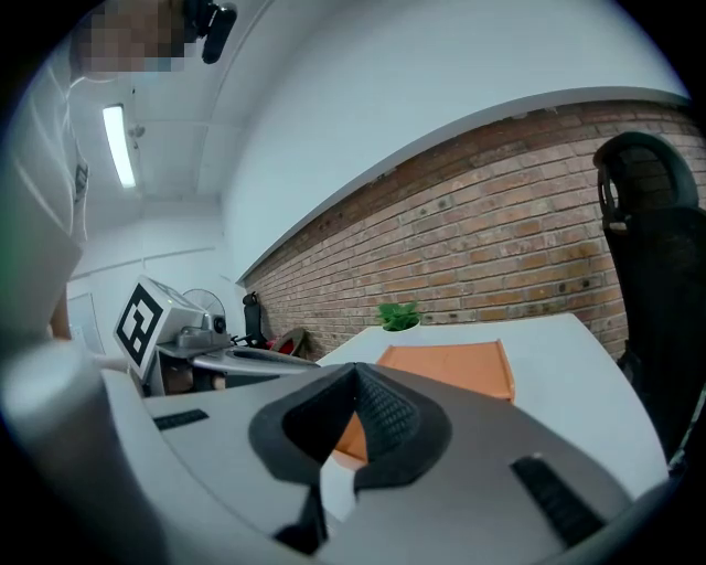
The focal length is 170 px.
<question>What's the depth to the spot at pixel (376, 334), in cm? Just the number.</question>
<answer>69.1</answer>
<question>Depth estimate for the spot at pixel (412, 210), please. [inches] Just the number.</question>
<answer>27.4</answer>
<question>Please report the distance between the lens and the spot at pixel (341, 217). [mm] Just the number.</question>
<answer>965</answer>
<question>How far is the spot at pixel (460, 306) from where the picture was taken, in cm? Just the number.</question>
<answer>64.0</answer>
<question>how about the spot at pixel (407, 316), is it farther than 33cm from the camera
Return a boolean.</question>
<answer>True</answer>
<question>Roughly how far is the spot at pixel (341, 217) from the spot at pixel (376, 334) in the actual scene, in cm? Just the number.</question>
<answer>69.2</answer>
